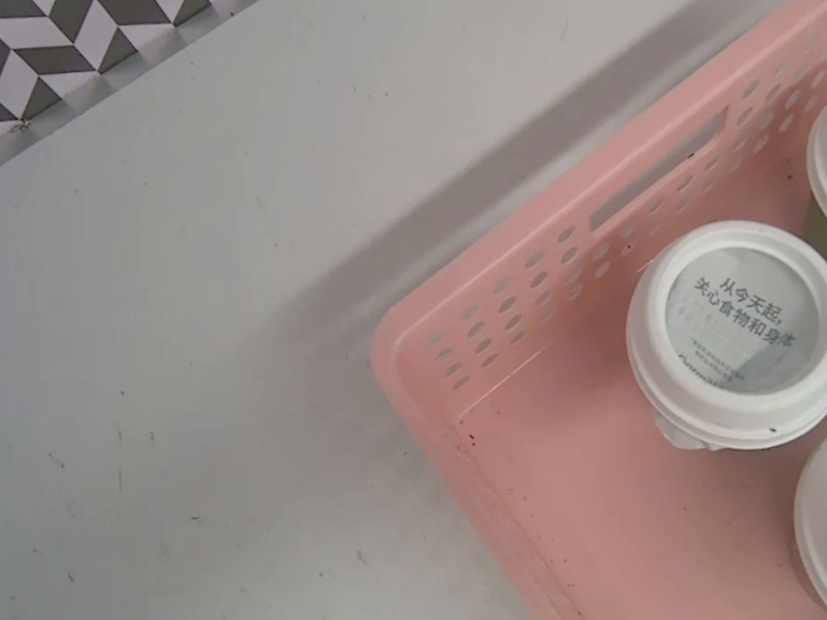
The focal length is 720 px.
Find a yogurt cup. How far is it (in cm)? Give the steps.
Position in the image: (739, 318)
Endpoints: (739, 221), (739, 448)
Apparent size = 448 - 221 = 227 px
Physical size ~ 7.1 cm
Depth = focal length * physical size / apparent size = 720 * 7.1 / 227 = 22.5 cm
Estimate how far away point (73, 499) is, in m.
0.321
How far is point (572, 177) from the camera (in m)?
0.256
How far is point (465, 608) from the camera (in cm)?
28.6
